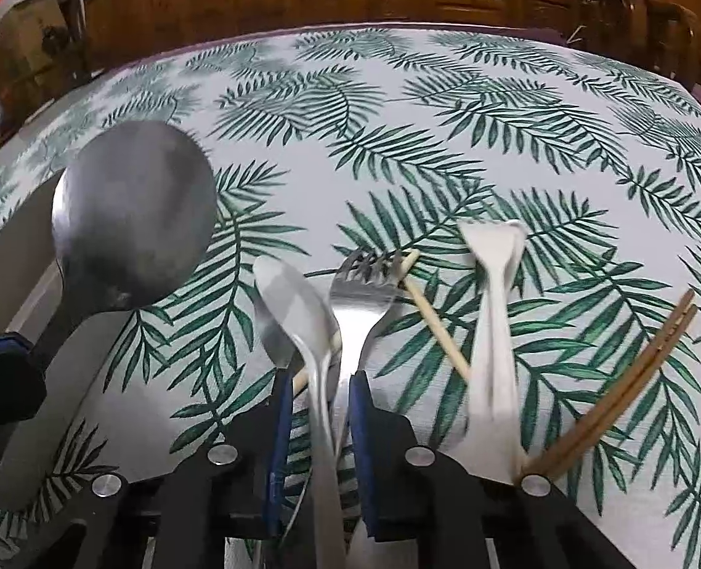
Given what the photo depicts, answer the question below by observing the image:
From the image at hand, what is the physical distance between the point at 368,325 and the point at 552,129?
239 millimetres

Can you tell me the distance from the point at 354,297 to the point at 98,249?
0.104 metres

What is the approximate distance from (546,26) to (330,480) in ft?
4.060

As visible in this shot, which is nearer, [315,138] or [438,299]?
[438,299]

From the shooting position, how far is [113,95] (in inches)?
20.88

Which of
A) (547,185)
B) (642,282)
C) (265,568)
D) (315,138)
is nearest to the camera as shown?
(265,568)

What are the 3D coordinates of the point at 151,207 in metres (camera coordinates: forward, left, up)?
(0.076, 0.045, 0.018)

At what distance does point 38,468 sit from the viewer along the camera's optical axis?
119mm

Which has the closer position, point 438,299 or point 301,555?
point 301,555

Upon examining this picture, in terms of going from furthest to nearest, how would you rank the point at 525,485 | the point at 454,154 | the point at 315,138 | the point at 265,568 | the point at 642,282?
the point at 315,138, the point at 454,154, the point at 642,282, the point at 265,568, the point at 525,485

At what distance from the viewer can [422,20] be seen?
3.112ft

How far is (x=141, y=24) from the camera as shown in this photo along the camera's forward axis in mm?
1204

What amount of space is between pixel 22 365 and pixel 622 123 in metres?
0.425

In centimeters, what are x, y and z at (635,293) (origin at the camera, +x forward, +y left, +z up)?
(15.6, -14.8, -0.4)

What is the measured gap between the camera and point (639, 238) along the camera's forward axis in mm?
178

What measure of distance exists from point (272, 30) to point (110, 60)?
0.974 m

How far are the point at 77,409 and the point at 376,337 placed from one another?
152mm

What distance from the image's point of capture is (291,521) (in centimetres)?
11.4

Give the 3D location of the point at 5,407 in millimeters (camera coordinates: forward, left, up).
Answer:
(56, 78, -28)

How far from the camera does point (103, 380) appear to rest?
15.8cm

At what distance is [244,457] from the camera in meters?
0.077

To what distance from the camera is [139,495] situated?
0.062 m

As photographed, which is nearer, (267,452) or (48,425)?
(267,452)
